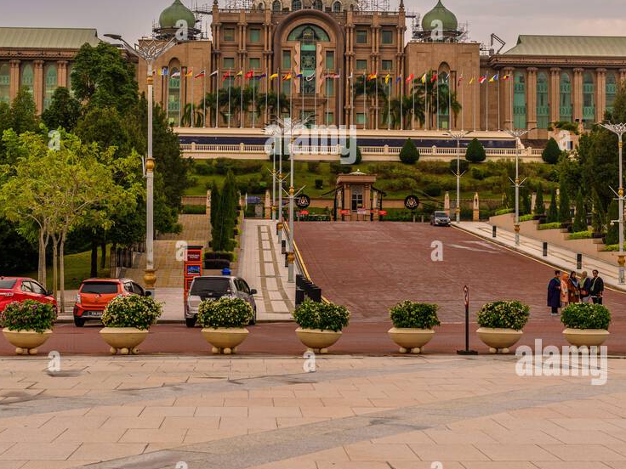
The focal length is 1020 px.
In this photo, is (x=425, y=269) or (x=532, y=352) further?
(x=425, y=269)

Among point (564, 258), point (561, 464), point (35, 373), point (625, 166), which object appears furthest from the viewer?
point (625, 166)

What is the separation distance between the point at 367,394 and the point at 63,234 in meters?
27.0

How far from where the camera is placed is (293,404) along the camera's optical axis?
16383 millimetres

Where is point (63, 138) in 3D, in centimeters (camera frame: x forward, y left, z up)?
(5091, 1254, 481)

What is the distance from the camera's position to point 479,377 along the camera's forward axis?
20.0m

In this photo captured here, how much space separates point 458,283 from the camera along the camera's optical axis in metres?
47.7

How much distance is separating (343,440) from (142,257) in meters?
45.3

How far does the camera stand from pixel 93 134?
5442 cm

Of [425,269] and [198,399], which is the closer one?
[198,399]

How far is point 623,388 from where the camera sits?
18483mm

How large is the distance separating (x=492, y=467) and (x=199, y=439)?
384cm

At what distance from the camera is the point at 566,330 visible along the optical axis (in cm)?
2499

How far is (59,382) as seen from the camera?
18877 mm

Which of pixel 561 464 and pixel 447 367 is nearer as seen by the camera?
pixel 561 464

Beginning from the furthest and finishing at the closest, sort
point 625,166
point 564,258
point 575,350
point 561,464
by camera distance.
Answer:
point 625,166
point 564,258
point 575,350
point 561,464

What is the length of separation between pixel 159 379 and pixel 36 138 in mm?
27489

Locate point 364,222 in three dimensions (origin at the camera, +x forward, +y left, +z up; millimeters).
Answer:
(79507, -4015, 974)

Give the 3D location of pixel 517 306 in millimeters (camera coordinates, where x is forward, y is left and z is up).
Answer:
(24999, -4996, -1749)

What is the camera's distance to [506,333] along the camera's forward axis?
955 inches

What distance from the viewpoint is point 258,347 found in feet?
85.3

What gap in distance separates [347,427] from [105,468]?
13.0 feet

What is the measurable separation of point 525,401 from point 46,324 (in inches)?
468
